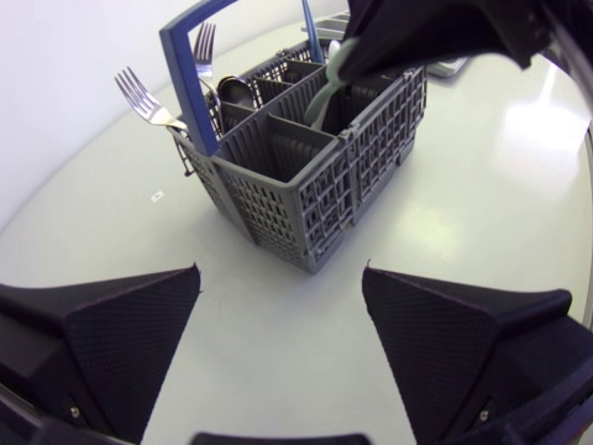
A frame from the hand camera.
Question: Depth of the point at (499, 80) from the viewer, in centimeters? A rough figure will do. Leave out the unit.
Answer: 39

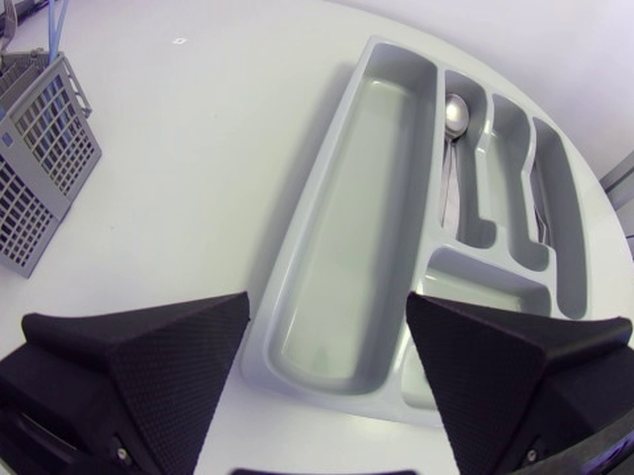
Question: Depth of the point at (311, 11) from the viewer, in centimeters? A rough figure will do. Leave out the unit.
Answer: 41

